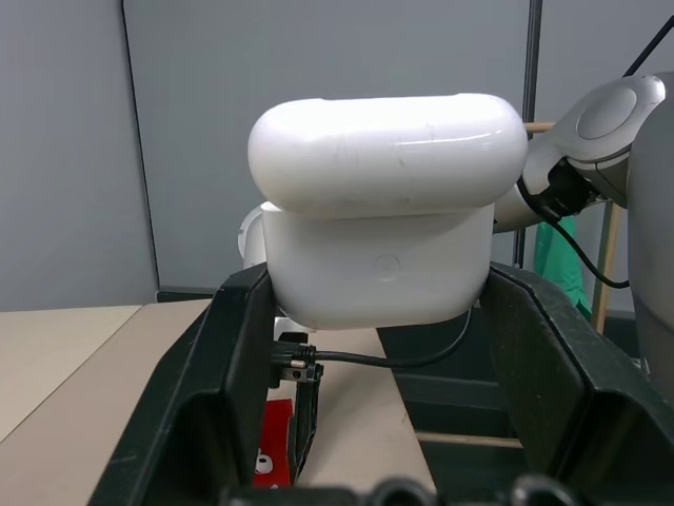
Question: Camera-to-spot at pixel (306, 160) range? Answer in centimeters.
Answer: About 7.1 cm

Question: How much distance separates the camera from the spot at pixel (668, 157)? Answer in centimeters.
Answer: About 24.2 cm

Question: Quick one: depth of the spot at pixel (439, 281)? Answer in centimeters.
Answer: About 9.1 cm

